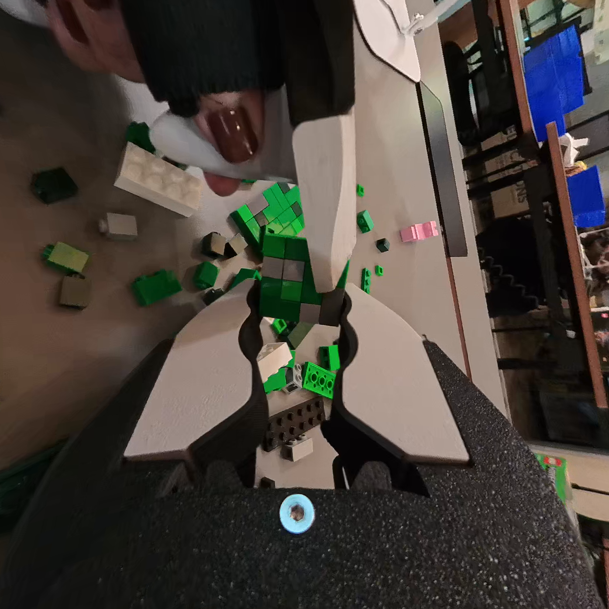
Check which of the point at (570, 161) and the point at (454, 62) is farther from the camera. The point at (454, 62).
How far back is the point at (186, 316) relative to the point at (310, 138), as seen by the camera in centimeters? 6cm.
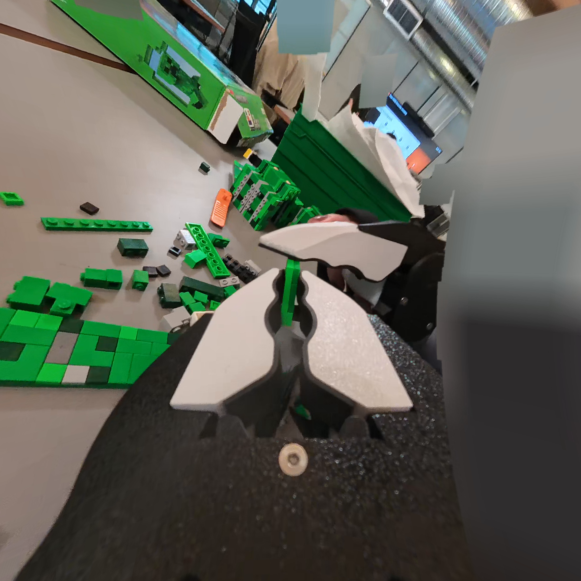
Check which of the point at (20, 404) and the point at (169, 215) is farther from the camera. The point at (169, 215).
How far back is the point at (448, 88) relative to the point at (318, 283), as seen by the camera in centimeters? 454cm.
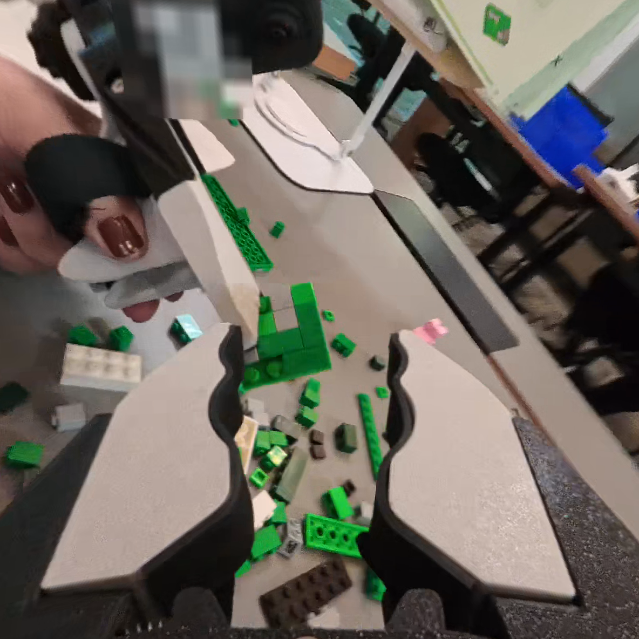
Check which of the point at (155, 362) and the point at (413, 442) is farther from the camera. The point at (155, 362).
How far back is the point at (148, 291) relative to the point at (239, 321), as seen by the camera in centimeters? 3cm.
